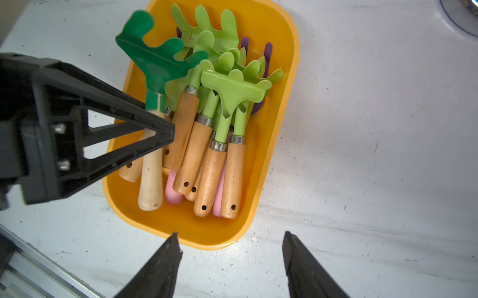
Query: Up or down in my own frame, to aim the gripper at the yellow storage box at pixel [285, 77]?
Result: up
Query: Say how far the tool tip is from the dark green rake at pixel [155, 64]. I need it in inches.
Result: 6.3 inches
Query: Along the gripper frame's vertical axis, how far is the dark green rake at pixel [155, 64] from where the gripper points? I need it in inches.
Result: 3.3 inches up
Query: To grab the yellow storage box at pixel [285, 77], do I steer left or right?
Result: right
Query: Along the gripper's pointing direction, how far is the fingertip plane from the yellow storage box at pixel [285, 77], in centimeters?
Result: 12.1 centimeters
